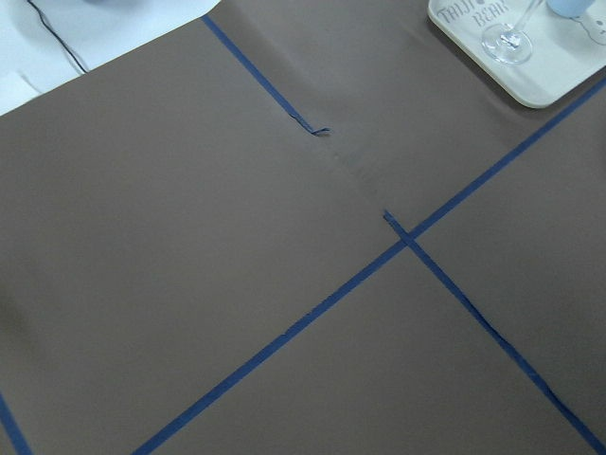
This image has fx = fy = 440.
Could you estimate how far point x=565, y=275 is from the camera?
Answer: 472 millimeters
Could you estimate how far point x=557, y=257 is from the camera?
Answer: 479 millimeters
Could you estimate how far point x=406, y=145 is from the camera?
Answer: 521 millimeters
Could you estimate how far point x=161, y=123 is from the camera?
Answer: 509 millimeters
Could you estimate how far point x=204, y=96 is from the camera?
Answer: 528 millimeters
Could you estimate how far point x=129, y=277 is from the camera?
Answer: 437 millimeters
